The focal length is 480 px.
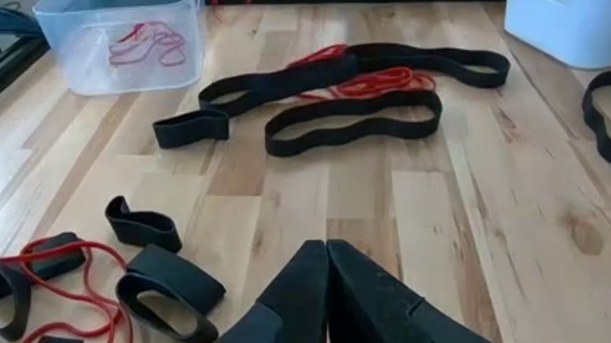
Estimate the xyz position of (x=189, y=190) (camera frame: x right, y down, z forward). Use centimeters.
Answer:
(-8.1, 1.3, 32.7)

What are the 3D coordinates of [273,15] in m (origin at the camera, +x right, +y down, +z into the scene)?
(-0.040, -0.190, 0.584)

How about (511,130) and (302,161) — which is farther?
(511,130)

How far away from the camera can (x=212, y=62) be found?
1.589 ft

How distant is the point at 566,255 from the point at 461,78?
21.0cm

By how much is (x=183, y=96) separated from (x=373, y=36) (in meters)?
0.222

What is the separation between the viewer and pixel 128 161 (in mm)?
355

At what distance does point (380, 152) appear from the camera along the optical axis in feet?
1.171

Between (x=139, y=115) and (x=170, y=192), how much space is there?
11.5 cm

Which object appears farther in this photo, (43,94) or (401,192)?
(43,94)

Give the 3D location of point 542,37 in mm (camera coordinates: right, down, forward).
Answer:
(230, -130, 473)

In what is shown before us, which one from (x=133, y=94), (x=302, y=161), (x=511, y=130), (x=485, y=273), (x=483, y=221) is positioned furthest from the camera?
(x=133, y=94)

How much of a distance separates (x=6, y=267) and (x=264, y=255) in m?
0.139

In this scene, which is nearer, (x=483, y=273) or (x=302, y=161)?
(x=483, y=273)

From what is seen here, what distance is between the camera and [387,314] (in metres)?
0.069

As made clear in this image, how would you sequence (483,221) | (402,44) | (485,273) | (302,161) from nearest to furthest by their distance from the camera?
(485,273) < (483,221) < (302,161) < (402,44)

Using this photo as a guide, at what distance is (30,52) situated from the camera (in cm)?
49.6

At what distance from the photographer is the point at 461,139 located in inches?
14.50

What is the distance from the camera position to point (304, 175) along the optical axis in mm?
336

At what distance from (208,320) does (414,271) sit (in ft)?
0.378

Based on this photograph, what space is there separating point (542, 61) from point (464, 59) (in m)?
0.077

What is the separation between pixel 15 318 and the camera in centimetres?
23.1

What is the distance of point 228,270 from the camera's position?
270 millimetres
